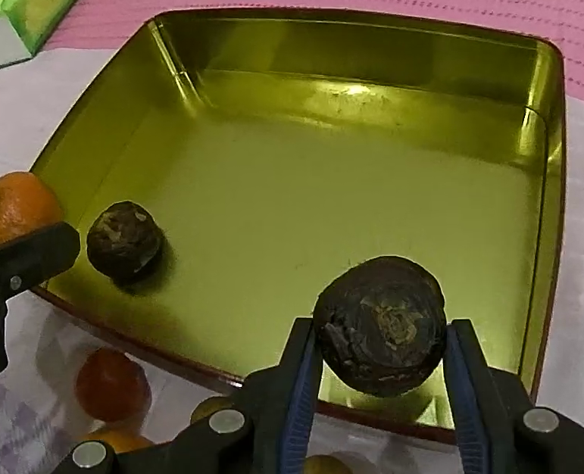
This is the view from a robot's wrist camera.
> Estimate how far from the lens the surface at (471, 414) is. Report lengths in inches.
3.2
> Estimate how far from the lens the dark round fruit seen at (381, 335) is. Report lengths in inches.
4.2
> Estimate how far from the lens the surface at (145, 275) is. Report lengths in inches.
8.8
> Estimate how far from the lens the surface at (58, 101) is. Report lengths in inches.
12.8
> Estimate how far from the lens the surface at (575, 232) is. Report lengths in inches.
7.1
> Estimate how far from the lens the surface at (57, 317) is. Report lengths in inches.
8.9
